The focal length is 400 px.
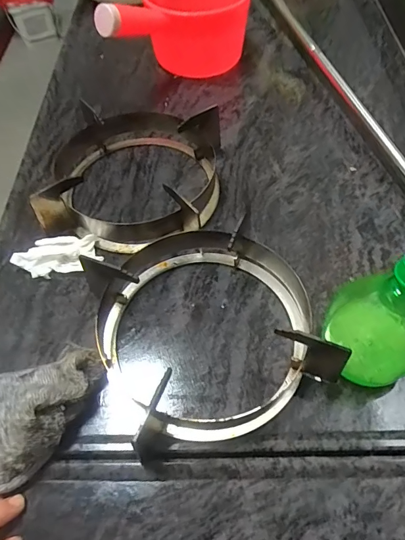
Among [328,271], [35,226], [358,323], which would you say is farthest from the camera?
[35,226]

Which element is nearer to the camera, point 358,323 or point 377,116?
point 358,323

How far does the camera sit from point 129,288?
1.385 feet

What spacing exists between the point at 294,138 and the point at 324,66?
14.3 cm

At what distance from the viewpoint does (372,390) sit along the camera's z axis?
0.364 metres

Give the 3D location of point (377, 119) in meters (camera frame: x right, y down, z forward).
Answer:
(0.250, -0.216, 0.568)

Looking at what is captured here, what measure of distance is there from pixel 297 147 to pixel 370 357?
31.5 centimetres

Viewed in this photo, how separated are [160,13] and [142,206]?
304mm

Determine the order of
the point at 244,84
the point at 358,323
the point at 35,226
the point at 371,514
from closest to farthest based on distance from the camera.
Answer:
1. the point at 371,514
2. the point at 358,323
3. the point at 35,226
4. the point at 244,84

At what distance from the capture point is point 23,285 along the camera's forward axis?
43.5 centimetres

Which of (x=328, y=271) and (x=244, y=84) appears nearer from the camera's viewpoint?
(x=328, y=271)

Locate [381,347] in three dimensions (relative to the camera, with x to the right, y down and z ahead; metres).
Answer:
(0.165, 0.071, 0.365)

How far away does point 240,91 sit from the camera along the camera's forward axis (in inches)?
24.49

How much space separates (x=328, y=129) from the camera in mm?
571

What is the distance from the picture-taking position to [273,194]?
505 millimetres

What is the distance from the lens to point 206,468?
0.331m

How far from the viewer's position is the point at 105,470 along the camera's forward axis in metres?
0.334

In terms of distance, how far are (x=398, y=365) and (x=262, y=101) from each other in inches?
17.16

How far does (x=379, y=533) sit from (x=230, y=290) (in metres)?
0.244

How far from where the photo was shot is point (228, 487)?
1.069ft

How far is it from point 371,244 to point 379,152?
0.516ft

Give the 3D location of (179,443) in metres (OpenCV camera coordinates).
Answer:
(-0.019, 0.148, 0.339)
